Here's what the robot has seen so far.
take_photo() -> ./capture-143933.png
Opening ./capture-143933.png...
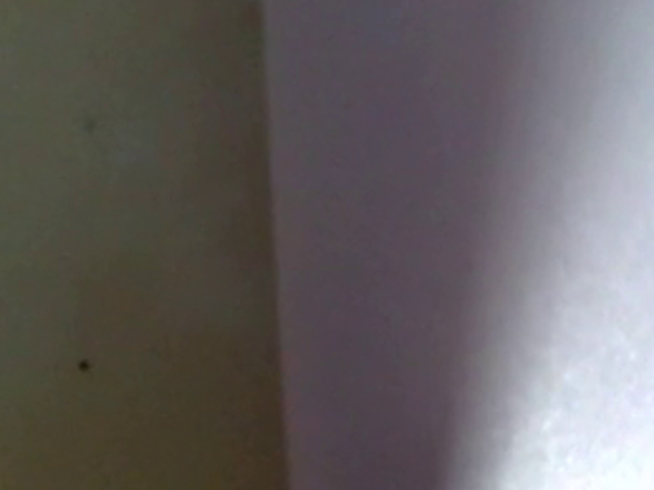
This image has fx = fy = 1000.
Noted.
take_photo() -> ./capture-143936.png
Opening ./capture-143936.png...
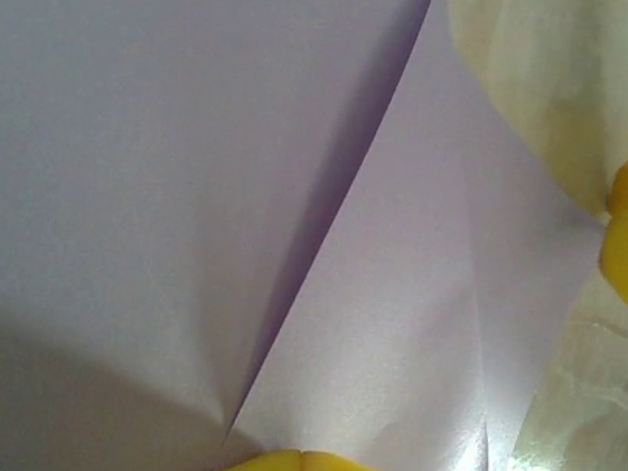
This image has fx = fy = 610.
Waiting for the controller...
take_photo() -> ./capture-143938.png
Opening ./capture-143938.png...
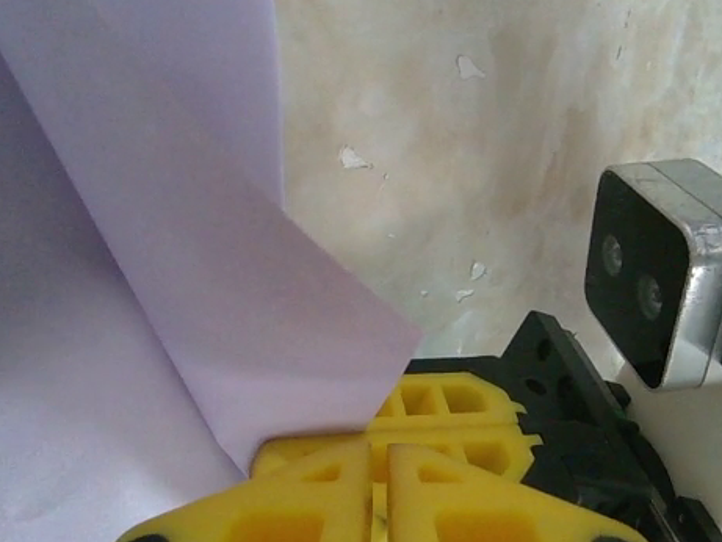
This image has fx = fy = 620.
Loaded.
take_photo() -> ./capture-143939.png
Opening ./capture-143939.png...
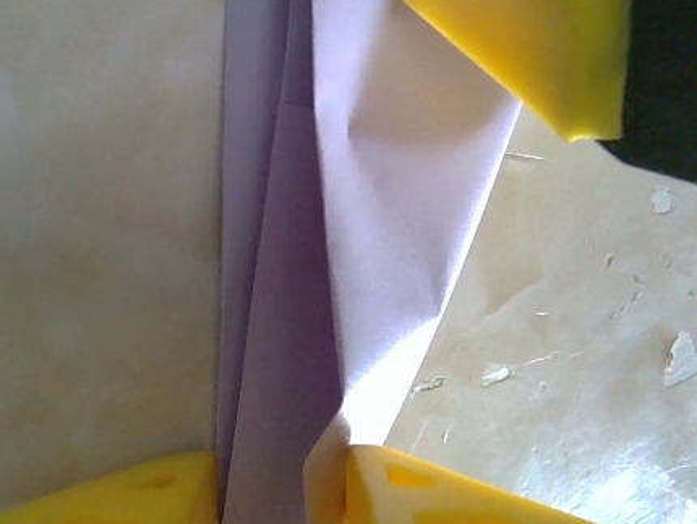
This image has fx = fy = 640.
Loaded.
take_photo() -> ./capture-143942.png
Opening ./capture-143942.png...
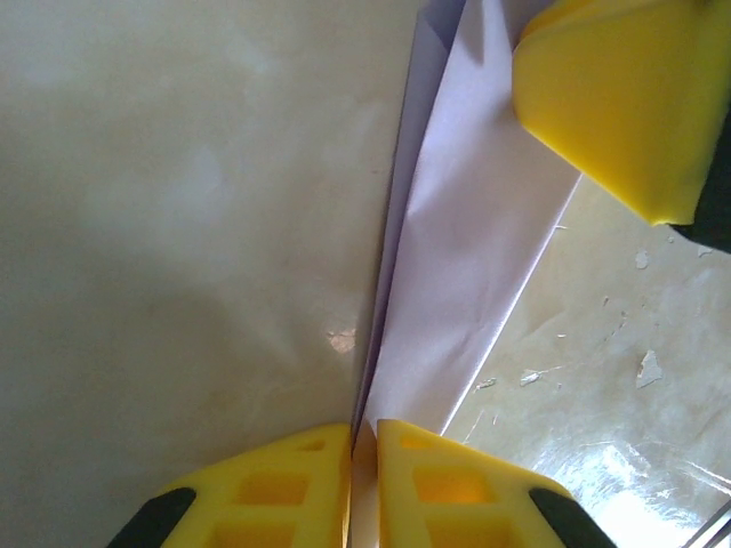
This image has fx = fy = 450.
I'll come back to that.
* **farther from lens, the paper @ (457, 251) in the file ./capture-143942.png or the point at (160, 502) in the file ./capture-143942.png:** paper @ (457, 251) in the file ./capture-143942.png
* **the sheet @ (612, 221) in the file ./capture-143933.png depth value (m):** 0.082
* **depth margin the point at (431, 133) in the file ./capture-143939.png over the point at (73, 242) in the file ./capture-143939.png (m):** 0.025
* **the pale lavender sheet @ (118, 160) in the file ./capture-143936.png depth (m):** 0.066
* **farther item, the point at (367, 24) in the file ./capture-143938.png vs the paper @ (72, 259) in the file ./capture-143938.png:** point at (367, 24) in the file ./capture-143938.png
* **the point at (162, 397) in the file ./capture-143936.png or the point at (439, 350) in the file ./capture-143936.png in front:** point at (162, 397) in the file ./capture-143936.png
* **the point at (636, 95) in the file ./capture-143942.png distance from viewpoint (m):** 0.064
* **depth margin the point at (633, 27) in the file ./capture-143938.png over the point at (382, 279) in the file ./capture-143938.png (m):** 0.081
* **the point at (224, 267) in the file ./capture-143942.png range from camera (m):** 0.073
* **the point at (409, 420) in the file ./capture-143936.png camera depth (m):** 0.119
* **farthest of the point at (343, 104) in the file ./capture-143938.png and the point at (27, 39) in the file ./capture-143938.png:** point at (343, 104) in the file ./capture-143938.png
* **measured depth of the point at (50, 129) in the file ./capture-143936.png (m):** 0.060
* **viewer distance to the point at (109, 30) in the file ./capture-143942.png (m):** 0.059
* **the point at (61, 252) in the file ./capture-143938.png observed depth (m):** 0.109
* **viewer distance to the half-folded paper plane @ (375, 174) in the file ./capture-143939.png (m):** 0.095
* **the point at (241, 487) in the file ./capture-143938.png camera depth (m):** 0.077
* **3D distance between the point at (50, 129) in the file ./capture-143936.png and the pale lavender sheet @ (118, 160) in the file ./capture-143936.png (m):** 0.008
